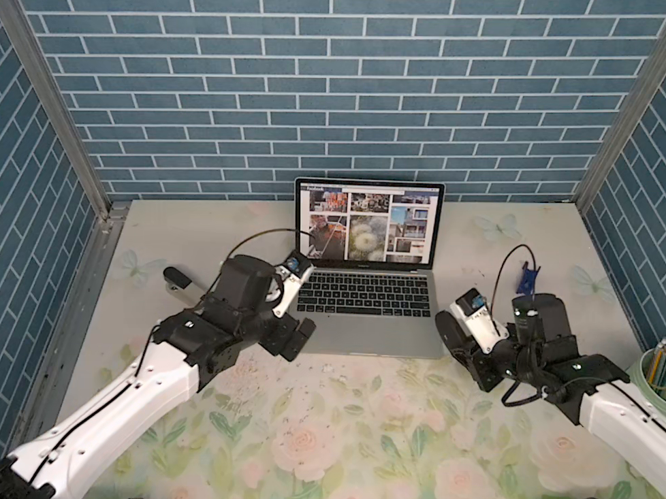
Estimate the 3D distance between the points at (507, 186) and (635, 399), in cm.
76.0
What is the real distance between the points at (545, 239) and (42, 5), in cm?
114.3
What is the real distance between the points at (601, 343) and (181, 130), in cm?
99.0
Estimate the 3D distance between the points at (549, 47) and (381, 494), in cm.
86.4
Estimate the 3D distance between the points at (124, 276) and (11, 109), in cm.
38.8
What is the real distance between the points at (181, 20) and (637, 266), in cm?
103.9
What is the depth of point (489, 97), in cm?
104.3
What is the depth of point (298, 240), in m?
1.070
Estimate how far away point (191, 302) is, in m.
1.023
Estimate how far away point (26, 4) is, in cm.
89.2
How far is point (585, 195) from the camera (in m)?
1.233
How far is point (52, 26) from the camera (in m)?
0.923
